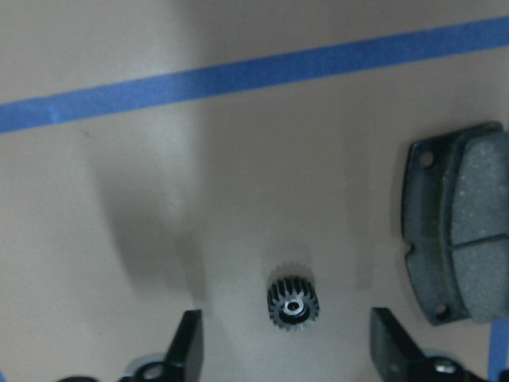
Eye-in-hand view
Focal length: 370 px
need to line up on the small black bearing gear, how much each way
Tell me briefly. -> 0.3 centimetres right and 1.2 centimetres up, roughly.
